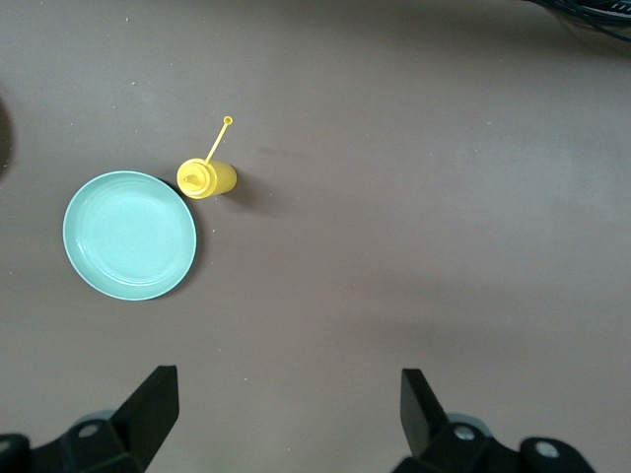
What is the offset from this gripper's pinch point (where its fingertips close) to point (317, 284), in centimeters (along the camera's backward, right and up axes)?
(-45.6, 1.1, -1.5)

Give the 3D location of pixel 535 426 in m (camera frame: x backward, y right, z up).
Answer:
(-0.677, 0.390, -0.337)

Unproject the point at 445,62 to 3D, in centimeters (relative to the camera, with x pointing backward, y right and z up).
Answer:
(-57.5, 19.3, 26.6)

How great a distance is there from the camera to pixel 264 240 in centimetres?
60.5

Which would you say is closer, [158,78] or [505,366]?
[158,78]

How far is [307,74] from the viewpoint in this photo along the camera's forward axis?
570 millimetres

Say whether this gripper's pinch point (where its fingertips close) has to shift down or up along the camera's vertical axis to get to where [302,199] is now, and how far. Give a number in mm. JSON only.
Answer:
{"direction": "up", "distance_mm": 120}

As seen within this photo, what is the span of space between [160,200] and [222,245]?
11.6 centimetres

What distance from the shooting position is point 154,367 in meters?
0.633

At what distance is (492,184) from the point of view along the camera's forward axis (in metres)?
0.606

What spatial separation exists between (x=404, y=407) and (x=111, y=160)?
58.9 centimetres

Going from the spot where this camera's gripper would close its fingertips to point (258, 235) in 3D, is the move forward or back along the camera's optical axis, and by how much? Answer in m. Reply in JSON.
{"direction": "forward", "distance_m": 0.439}

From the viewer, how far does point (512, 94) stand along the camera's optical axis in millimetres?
586

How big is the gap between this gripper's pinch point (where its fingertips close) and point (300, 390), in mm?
525

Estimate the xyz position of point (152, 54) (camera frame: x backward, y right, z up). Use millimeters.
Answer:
(-558, -244, 271)

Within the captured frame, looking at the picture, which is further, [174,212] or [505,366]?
[505,366]

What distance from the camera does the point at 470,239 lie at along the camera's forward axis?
0.619 m

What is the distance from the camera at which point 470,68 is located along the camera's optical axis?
0.577 metres

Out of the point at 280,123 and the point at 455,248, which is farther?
the point at 455,248

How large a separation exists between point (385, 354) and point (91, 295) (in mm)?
493

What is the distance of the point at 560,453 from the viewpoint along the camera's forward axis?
0.303 feet

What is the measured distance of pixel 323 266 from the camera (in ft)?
2.019

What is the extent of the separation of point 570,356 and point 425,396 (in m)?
0.688

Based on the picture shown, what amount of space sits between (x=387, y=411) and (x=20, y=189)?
69.6 cm

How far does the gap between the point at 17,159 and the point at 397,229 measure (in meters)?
0.595
